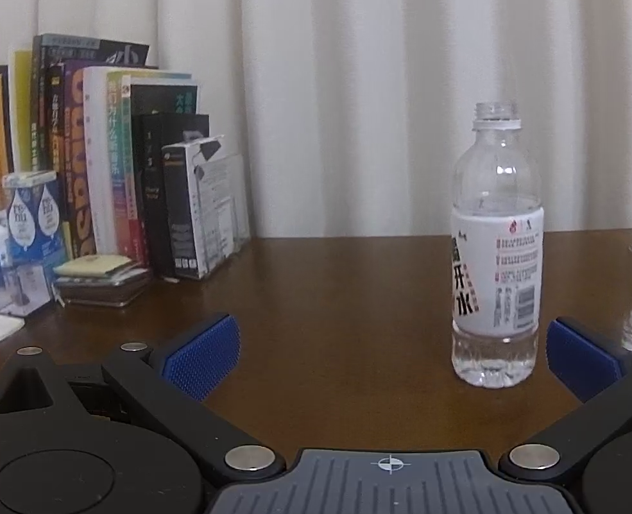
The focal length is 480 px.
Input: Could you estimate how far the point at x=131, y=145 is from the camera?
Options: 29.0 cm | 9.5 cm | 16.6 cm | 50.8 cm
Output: 50.8 cm
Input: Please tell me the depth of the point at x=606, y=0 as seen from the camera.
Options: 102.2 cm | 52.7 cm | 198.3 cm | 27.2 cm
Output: 52.7 cm
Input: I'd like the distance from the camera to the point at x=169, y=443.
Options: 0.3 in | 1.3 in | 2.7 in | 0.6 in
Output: 2.7 in
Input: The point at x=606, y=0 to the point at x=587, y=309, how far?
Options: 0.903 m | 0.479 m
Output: 0.479 m
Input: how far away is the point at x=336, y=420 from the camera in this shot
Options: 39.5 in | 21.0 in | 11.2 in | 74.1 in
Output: 11.2 in
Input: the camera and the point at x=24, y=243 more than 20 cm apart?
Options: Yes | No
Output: Yes
